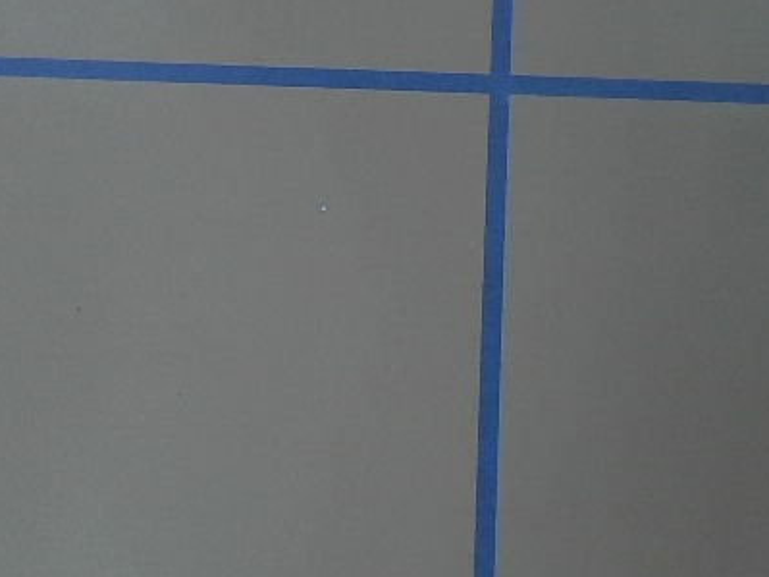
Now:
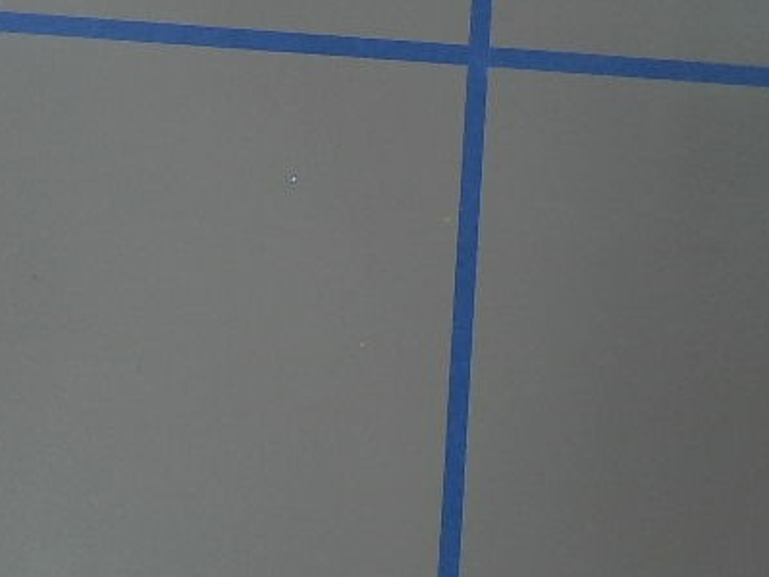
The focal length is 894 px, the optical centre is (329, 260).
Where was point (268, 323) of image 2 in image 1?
[303, 347]
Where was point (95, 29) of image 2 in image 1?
[133, 72]
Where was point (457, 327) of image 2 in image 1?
[486, 347]
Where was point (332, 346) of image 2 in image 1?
[365, 368]
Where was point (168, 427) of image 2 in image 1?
[210, 448]
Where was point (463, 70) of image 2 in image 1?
[485, 98]
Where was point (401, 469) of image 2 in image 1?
[435, 486]
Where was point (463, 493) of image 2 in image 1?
[496, 508]
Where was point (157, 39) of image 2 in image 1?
[191, 79]
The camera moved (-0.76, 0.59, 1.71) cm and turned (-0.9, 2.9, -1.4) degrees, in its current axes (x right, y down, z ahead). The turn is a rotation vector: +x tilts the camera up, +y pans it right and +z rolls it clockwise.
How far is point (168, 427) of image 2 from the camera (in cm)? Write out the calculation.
In image 1: (210, 448)
Lens distortion: small
With the camera's turn undone = (210, 448) rotated by (0.9, -2.9, 1.4) degrees = (160, 431)
Disparity in x = 160 - 168 = -8 px, too small to triangulate
Depth by eye ≈ 42.5 cm
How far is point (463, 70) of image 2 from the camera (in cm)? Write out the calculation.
In image 1: (485, 98)
Lens distortion: small
With the camera's turn undone = (485, 98) rotated by (0.9, -2.9, 1.4) degrees = (443, 88)
Disparity in x = 443 - 463 = -20 px
Pixels from centre = 443 - 329 = 114 px
Depth = (focal length · move right - pixels from centre · move ahead) / disparity = (894 · (-0.76) - 114 · 1.71) / (-20) = (-679.44 - 194.94) / (-20) = -874.38 / (-20) = 43.7 cm
